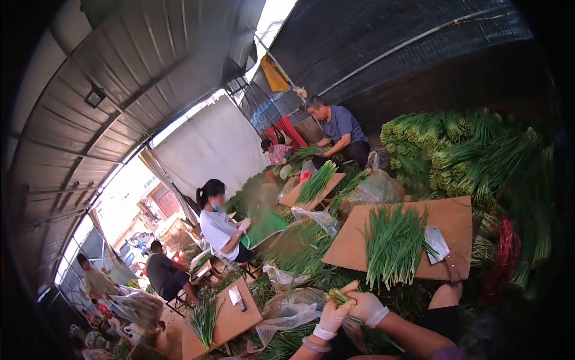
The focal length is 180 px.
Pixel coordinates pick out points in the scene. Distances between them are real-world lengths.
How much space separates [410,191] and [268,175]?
2.438m

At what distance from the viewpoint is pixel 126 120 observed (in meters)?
2.054

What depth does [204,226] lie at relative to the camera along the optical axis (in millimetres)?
1240

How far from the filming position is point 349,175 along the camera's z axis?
5.817ft

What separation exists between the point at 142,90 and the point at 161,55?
657 mm

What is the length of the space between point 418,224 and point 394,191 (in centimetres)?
60.3

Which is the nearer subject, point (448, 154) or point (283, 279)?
point (448, 154)

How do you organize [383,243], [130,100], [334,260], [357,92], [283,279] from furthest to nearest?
1. [130,100]
2. [357,92]
3. [283,279]
4. [334,260]
5. [383,243]

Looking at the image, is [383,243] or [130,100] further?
[130,100]

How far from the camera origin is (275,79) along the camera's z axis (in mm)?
2155

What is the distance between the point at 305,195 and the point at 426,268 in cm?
109.1

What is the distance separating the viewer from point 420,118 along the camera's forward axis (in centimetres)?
112.6

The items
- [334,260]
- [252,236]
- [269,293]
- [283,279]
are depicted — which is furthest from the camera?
[252,236]

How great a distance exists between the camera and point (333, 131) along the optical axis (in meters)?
1.760

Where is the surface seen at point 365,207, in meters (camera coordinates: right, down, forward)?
(0.422, 0.180, 0.933)

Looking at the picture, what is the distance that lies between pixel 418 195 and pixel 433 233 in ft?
2.516

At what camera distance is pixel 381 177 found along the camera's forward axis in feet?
4.139

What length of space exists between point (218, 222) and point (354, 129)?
1.484m

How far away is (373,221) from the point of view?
0.809 m

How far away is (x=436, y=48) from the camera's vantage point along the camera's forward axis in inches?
28.23

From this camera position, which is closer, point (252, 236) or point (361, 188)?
point (361, 188)

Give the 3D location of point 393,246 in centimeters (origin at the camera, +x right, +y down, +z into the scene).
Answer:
(40.6, 27.5, 58.5)

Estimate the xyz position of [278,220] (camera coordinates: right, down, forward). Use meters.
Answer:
(-0.077, 0.369, 1.465)
